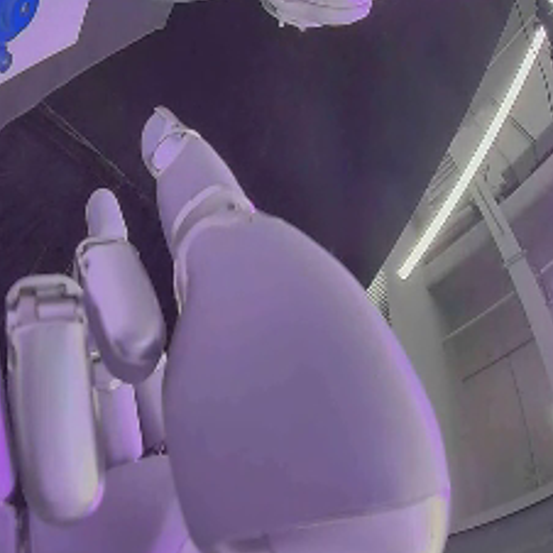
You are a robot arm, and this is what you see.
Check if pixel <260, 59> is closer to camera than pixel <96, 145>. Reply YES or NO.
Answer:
NO
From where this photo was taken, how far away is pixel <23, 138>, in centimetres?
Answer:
Roughly 53.5 cm.
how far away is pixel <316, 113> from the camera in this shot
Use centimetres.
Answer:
It's roughly 104.2 cm from the lens.
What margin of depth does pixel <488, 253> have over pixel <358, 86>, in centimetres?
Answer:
It's 159.5 cm deeper.
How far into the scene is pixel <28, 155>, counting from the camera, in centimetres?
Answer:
I'd estimate 55.0 cm.
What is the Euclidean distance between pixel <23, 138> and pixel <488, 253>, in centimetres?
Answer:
About 317.8 cm, straight-line.
